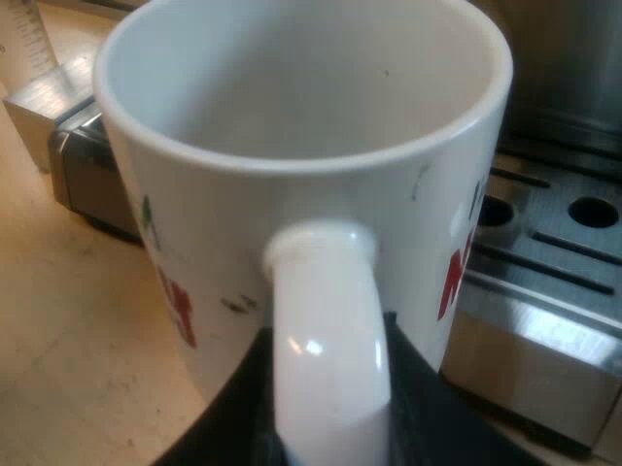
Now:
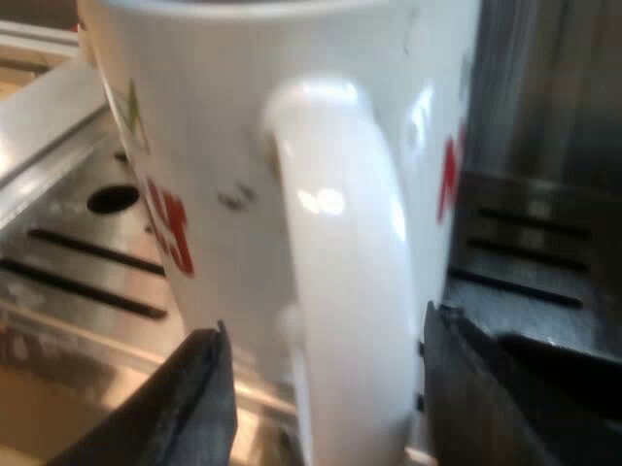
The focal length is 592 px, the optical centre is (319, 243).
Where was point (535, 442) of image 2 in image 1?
on the gripper
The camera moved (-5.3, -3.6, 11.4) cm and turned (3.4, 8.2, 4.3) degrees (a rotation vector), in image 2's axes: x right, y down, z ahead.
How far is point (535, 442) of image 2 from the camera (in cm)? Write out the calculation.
In image 1: it moves with the camera, so can't triangulate
Depth ≈ 7.6 cm
